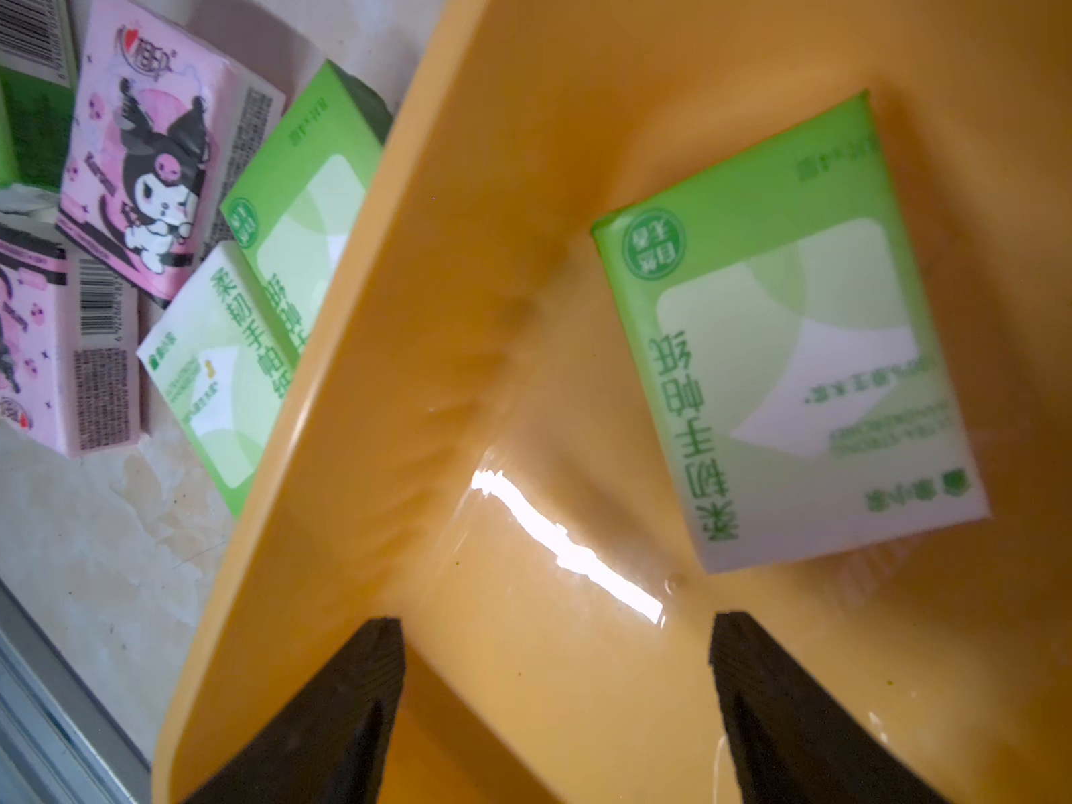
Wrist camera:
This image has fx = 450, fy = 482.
Of the pair the green-and-white pocket tissue pack at x=759, y=266 and the pink pack at x=174, y=115, the one farther out is the pink pack.
The span of the green-and-white pocket tissue pack at x=759, y=266 along its longest direction is 71 millimeters.
